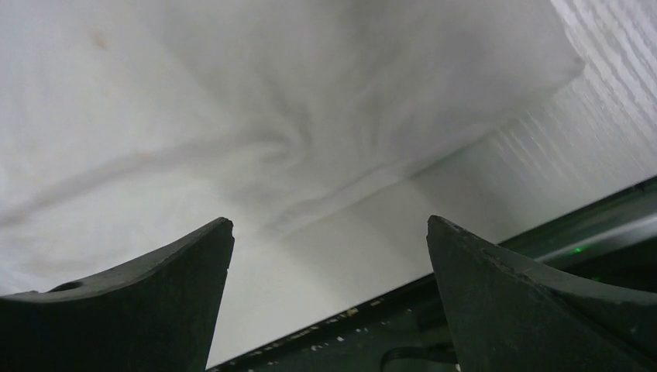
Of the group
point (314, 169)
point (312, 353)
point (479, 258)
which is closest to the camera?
point (479, 258)

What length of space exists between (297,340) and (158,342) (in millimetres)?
205

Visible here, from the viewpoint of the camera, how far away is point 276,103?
0.573 ft

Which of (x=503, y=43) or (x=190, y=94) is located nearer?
(x=503, y=43)

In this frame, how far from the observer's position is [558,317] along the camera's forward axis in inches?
2.55

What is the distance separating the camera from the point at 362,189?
0.18 m

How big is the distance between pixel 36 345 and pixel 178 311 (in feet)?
0.14

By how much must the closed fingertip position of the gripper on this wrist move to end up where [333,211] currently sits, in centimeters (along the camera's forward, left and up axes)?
(4.6, -0.2, 0.3)

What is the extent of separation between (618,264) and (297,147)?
0.16 m

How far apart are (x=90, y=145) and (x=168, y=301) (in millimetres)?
215

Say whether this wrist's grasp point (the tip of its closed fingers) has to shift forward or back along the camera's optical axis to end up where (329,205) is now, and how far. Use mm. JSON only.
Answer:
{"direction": "forward", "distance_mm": 45}

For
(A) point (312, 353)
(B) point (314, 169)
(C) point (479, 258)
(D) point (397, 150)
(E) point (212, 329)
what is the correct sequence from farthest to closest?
(A) point (312, 353)
(B) point (314, 169)
(D) point (397, 150)
(E) point (212, 329)
(C) point (479, 258)

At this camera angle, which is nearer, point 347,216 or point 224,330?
point 347,216

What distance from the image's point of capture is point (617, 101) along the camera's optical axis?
12.3 cm

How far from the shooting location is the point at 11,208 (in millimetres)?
342

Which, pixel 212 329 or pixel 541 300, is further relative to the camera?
pixel 212 329

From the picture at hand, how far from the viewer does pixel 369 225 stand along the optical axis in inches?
7.52

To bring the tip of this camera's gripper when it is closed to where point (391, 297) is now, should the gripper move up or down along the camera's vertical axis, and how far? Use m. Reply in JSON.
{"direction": "down", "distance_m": 0.053}

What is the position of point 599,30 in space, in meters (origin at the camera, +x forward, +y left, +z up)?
(0.116, -0.094, 0.055)

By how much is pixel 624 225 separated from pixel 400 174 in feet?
0.32

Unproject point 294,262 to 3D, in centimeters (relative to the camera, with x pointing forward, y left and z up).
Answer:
(22.8, 2.5, -5.1)

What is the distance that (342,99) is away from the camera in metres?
0.16

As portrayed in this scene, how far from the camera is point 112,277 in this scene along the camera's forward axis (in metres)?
0.08

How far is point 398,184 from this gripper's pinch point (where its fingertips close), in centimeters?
4.6

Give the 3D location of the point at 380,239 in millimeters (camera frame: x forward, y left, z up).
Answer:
(193, -29, -30)

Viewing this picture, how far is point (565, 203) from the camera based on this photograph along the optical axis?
0.483 ft

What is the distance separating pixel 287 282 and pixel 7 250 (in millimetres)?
391
